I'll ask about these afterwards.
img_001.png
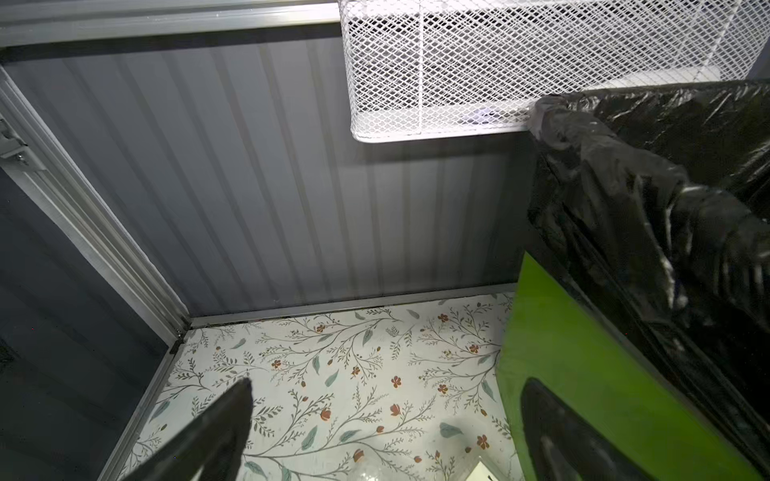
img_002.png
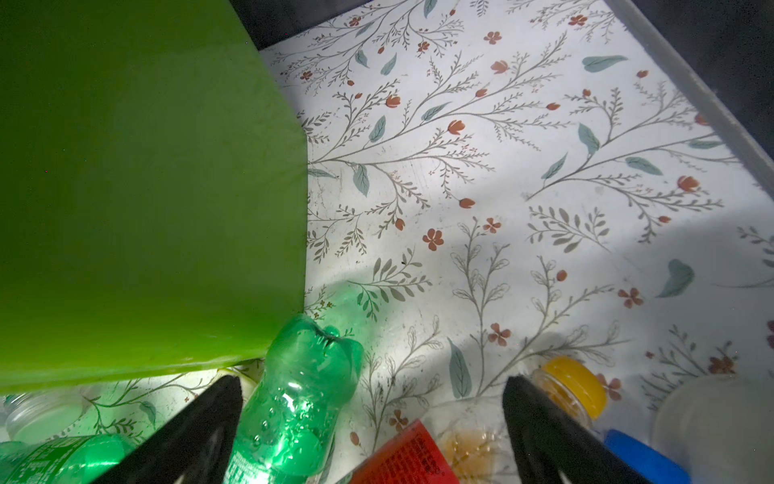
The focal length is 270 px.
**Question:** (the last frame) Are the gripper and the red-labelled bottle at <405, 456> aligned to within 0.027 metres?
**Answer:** no

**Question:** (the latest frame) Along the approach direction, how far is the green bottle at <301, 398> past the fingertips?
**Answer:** Along the gripper's pointing direction, the green bottle at <301, 398> lies ahead of the fingertips by 0.036 metres.

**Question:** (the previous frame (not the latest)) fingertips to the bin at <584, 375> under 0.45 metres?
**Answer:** yes

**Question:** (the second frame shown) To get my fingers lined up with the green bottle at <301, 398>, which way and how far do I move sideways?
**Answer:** The left-right offset of the green bottle at <301, 398> with respect to the end effector is 0.039 metres to the left.

